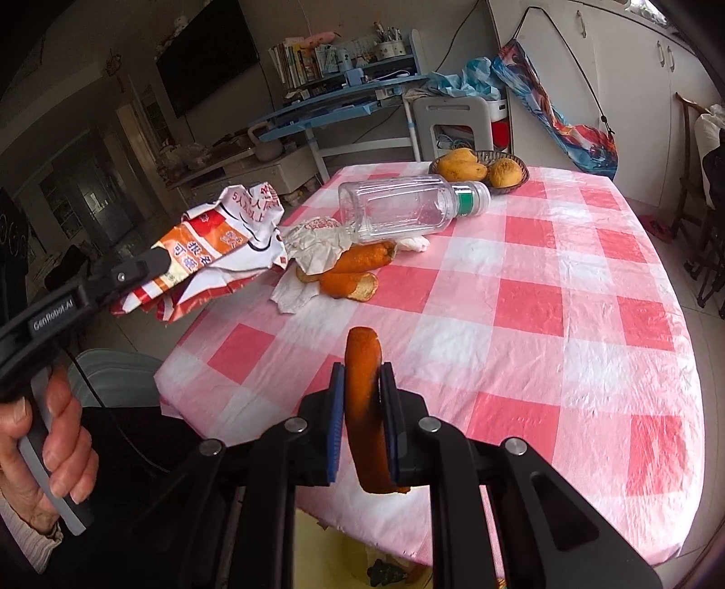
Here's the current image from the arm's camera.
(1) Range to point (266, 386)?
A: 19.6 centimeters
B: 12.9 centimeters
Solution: A
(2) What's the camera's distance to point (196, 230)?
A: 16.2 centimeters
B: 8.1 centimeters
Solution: A
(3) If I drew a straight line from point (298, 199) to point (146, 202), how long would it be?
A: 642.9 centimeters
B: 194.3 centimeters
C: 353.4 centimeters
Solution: C
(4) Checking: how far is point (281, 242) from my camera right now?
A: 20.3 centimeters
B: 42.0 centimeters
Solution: A
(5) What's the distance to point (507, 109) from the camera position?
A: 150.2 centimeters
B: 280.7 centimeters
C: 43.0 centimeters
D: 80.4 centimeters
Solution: D
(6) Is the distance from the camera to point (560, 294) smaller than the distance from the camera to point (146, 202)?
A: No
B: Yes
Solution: B
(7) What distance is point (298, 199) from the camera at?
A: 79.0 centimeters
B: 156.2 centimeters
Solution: B
